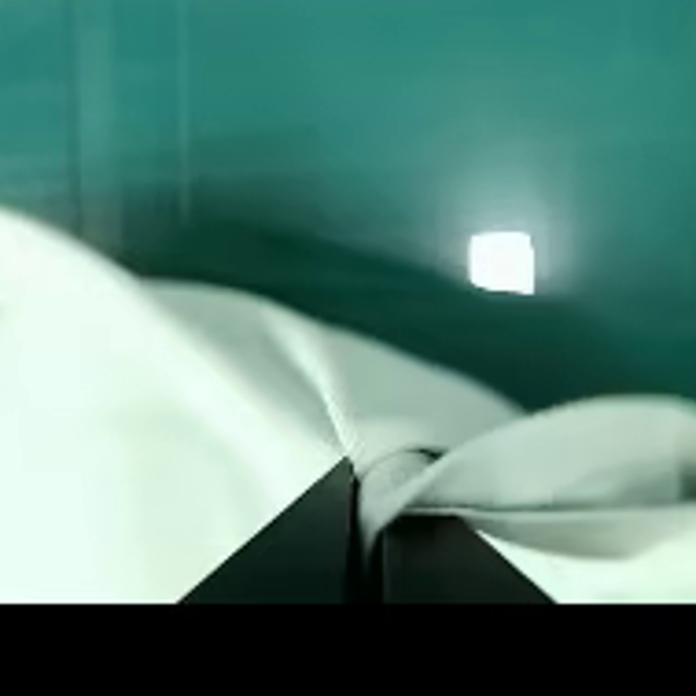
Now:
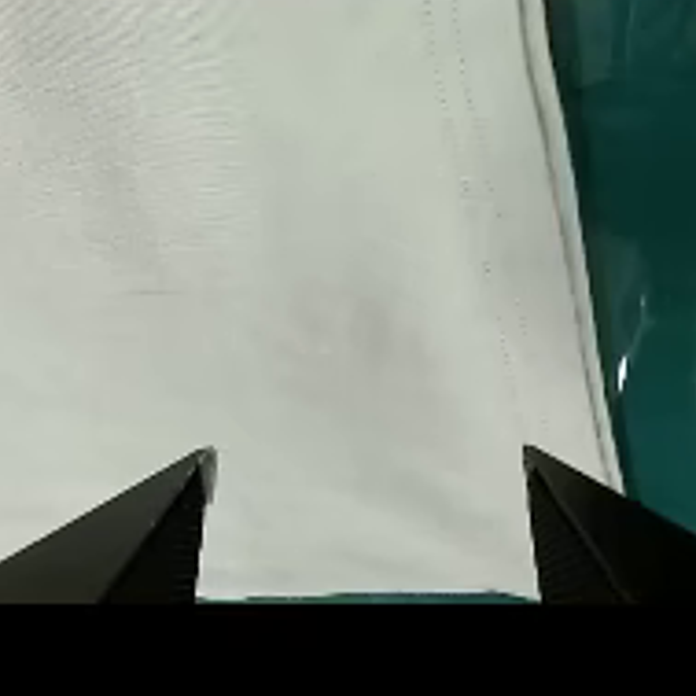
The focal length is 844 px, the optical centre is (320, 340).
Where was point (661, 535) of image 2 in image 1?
on the gripper
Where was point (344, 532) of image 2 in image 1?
out of view
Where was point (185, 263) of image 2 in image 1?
out of view
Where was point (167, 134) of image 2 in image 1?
out of view
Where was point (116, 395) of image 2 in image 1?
out of view
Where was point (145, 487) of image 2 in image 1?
on the gripper
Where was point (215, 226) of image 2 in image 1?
out of view
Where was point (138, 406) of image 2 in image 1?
out of view
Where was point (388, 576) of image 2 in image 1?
out of view
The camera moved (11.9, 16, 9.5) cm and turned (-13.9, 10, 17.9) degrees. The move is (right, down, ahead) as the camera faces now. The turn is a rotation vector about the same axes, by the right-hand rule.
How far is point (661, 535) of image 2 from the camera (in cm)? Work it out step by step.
Match in image 1: it moves with the camera, so can't triangulate
Estimated depth ≈ 12.3 cm
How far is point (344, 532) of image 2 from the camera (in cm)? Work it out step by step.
Match in image 1: out of view, so can't triangulate
Estimated depth ≈ 27.4 cm
